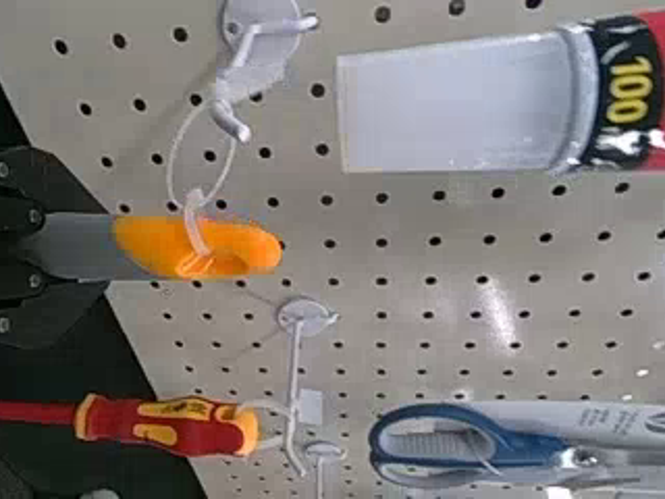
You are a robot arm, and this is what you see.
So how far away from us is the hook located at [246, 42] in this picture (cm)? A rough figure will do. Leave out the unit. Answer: 16
